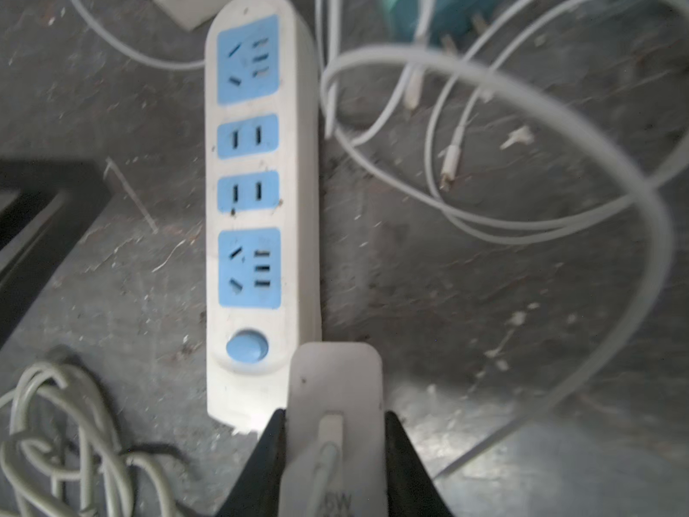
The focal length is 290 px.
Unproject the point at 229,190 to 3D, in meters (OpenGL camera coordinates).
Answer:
(-0.054, 0.030, -0.135)

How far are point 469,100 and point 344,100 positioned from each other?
6.0cm

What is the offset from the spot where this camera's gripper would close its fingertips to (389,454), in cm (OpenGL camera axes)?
(1.5, 0.3, 1.9)

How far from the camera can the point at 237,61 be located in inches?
5.29

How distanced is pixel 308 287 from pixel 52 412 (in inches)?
9.74

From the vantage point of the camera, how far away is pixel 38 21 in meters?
0.227

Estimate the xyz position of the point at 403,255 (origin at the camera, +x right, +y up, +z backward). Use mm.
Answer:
(28, 1, -140)

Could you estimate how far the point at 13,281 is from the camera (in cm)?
9.2

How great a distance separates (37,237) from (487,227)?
17.3cm

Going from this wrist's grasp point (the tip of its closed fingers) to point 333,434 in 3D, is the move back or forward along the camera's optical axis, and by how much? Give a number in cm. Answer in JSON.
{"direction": "back", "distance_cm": 1.9}

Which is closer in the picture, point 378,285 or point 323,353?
point 323,353

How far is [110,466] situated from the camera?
18.3 cm

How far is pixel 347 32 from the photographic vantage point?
149 mm

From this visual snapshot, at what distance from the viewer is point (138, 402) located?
0.191 metres

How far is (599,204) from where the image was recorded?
0.118 m

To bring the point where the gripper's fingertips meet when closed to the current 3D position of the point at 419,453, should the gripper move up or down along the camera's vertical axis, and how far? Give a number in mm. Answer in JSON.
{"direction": "down", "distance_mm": 36}

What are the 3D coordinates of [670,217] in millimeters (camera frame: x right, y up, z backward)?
(122, 14, -111)

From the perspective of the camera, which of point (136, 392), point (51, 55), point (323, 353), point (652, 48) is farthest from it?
point (51, 55)

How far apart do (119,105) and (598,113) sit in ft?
0.905

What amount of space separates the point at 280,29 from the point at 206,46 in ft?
0.134

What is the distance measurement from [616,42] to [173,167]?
22.8 cm

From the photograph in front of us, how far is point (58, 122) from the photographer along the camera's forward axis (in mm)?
218

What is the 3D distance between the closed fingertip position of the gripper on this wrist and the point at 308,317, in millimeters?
48

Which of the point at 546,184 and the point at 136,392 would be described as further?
the point at 136,392

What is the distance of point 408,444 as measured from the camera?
0.248 ft

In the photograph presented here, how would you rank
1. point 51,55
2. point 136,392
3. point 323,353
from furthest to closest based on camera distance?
point 51,55
point 136,392
point 323,353
